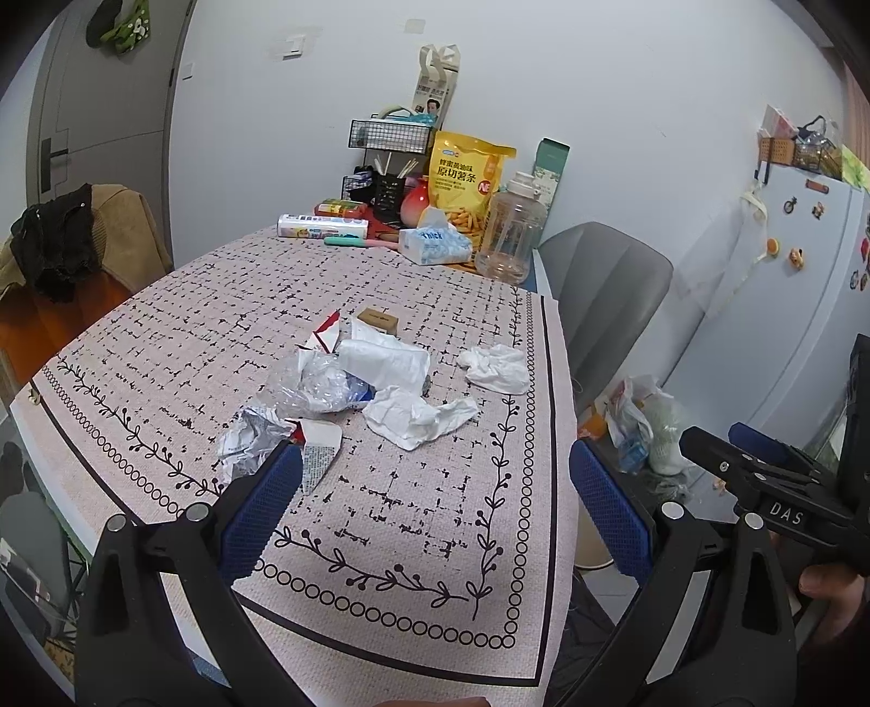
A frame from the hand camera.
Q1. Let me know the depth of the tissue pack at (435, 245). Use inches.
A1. It's 25.3 in away.

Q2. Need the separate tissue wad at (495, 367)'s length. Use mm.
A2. 75 mm, roughly.

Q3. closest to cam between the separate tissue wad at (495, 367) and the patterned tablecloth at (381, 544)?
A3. It's the patterned tablecloth.

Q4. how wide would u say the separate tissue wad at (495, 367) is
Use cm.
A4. Just about 5.3 cm.

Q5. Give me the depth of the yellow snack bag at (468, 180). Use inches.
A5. It's about 29.3 in away.

